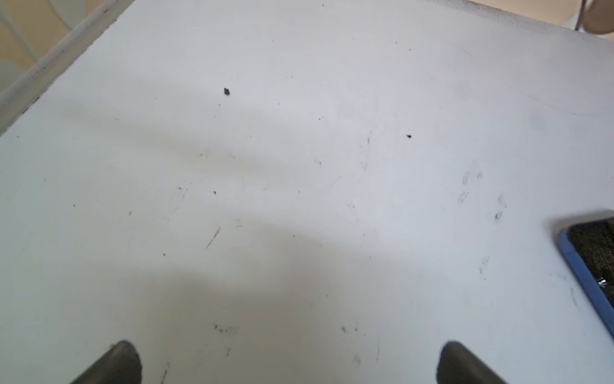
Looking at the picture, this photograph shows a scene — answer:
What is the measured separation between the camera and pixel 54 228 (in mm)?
155

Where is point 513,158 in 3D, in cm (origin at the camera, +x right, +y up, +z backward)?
(15.7, 2.4, -24.1)

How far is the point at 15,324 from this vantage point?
13.2 cm

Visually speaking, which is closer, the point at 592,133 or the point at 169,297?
the point at 169,297

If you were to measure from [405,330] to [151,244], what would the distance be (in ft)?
0.462

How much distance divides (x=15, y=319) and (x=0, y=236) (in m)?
0.044

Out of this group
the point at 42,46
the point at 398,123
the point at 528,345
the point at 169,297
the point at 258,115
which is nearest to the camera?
the point at 169,297

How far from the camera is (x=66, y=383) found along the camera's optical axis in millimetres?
125

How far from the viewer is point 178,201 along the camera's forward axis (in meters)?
0.175

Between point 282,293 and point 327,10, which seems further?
point 327,10

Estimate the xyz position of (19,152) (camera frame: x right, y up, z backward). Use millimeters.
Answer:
(-172, 22, -172)

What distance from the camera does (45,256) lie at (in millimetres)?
147

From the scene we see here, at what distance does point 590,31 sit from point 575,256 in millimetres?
351

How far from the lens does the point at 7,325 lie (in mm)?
131

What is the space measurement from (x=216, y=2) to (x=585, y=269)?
340 millimetres

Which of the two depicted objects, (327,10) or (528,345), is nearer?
(528,345)

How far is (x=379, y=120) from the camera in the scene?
0.237 metres

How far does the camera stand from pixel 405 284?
17.5 cm

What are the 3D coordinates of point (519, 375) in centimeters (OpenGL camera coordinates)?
(10.7, -8.7, -16.2)

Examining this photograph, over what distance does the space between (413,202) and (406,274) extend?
48 millimetres

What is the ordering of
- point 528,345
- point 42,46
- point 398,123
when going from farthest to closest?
point 42,46 → point 398,123 → point 528,345

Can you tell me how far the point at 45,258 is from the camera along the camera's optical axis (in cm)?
14.7

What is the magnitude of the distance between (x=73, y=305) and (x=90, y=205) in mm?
51
